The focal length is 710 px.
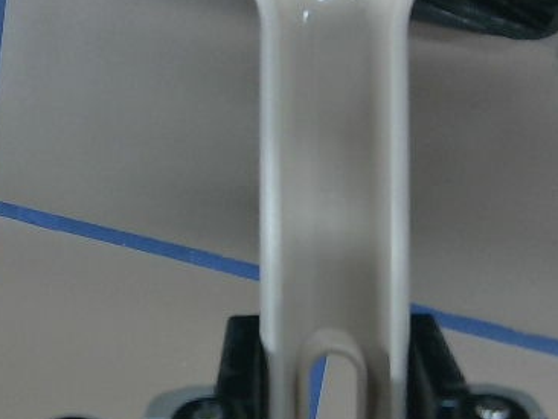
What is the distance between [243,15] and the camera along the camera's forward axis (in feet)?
1.316

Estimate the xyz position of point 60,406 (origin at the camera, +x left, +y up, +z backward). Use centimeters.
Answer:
(14.3, -12.9, -47.2)

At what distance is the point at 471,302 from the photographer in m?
0.394

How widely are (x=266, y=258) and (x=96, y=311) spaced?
33.6cm

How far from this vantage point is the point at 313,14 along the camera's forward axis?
0.488ft

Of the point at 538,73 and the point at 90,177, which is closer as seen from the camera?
the point at 538,73

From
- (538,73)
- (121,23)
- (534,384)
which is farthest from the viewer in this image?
(121,23)

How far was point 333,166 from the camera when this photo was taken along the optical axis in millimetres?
149

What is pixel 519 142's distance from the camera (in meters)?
0.375

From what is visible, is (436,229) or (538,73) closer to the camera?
(538,73)

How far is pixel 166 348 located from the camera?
0.446 m

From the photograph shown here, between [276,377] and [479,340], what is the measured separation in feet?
0.921

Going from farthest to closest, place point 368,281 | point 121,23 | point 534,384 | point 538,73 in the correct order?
point 121,23
point 534,384
point 538,73
point 368,281

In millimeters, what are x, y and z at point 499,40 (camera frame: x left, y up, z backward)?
(-115, 89, -369)

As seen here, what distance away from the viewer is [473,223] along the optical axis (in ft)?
1.271

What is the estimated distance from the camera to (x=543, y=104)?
369 millimetres

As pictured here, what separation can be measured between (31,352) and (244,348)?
371mm

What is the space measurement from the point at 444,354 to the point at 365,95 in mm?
54

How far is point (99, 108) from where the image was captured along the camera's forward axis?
1.416ft

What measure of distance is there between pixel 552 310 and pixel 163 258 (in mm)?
225

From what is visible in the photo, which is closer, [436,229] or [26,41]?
[436,229]

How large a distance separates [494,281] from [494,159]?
0.067 meters

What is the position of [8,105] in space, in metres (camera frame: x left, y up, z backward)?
(0.170, 0.065, -0.447)
